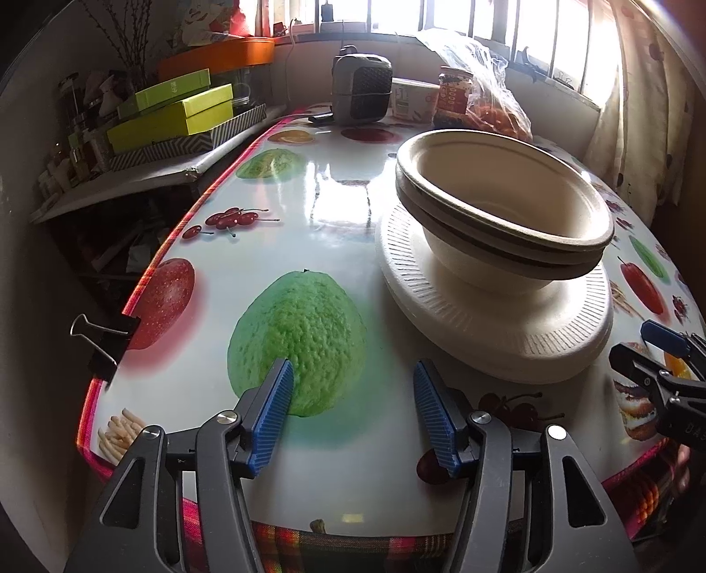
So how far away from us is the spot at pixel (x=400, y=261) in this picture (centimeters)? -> 15.4
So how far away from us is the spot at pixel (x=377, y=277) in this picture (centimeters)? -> 16.9
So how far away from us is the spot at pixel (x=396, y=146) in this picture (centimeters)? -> 33.2
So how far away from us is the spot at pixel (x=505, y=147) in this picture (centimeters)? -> 15.6
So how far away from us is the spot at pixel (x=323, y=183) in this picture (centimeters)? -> 25.0
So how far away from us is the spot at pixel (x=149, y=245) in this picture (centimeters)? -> 52.1
